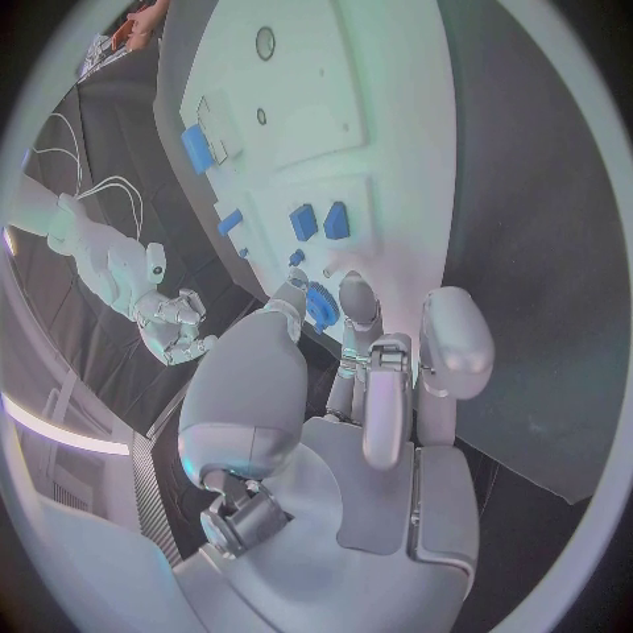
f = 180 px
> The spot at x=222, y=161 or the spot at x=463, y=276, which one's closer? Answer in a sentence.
The spot at x=463, y=276 is closer to the camera.
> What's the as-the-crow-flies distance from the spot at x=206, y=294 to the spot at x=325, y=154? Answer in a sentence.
I'd say 1.332 meters.
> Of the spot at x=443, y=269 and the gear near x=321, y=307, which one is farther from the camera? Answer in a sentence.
The gear near x=321, y=307 is more distant.
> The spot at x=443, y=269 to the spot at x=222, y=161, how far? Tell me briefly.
Close to 0.241 meters.
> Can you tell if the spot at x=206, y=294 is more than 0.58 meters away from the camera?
yes
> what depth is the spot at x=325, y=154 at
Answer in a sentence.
That's 0.108 meters.
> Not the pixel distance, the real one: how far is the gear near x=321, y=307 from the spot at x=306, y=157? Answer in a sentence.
It comes to 0.148 meters.
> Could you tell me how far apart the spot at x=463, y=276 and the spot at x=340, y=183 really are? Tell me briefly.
Somewhere around 0.099 meters.
